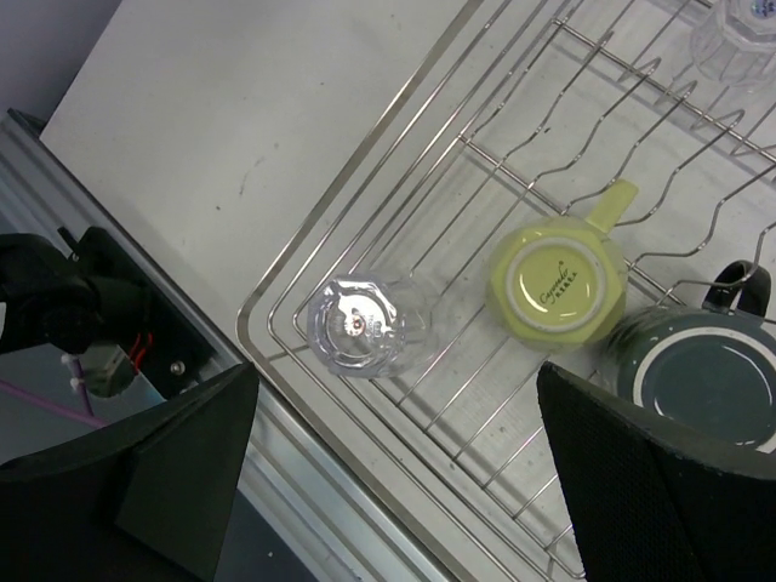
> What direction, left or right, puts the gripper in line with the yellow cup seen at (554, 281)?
right
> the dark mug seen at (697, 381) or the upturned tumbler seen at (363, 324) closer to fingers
the upturned tumbler
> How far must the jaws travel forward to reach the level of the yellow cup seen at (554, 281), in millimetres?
78 millimetres
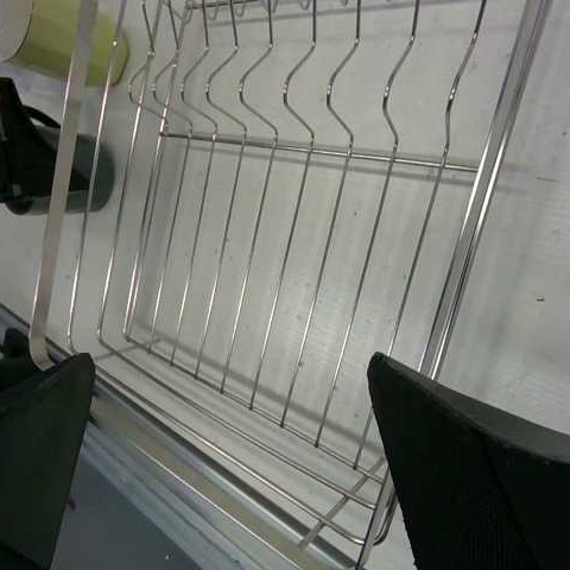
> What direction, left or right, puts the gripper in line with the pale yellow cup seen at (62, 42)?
left
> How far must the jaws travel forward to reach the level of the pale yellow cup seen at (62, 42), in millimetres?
367 millimetres
